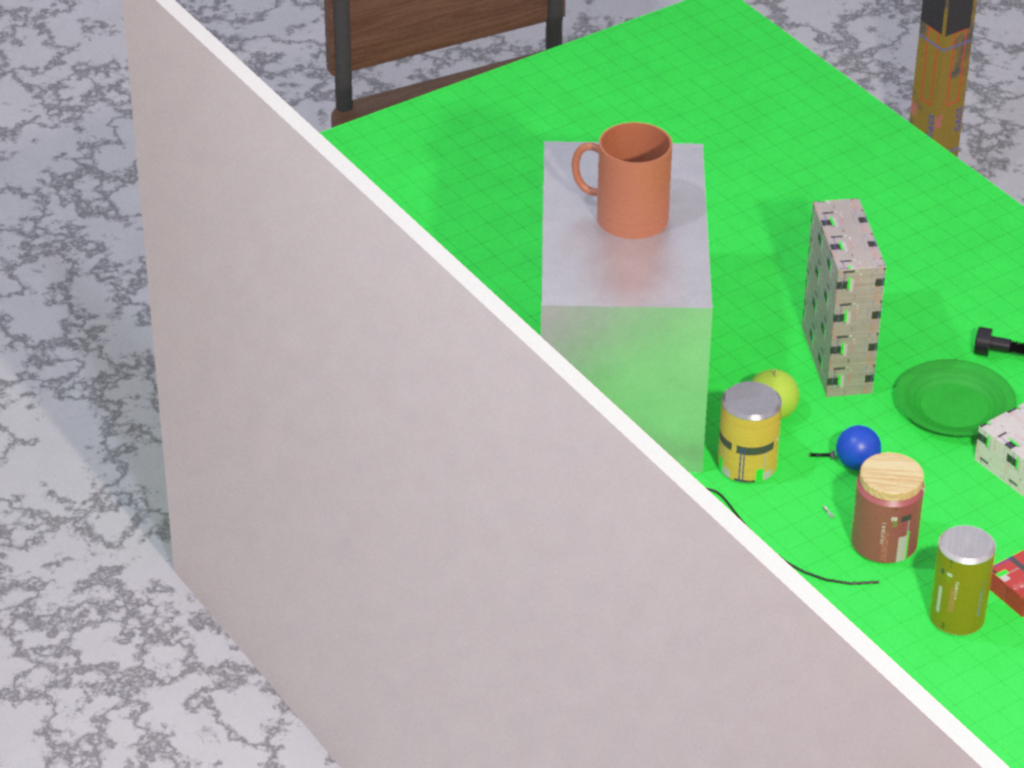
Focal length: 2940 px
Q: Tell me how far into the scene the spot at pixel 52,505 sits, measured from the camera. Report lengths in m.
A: 4.70 meters.
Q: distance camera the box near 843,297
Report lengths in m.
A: 3.68 meters.
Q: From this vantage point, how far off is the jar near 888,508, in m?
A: 3.48 meters.
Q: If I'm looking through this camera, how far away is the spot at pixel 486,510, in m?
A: 3.52 meters.
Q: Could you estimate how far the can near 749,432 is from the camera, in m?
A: 3.59 meters.
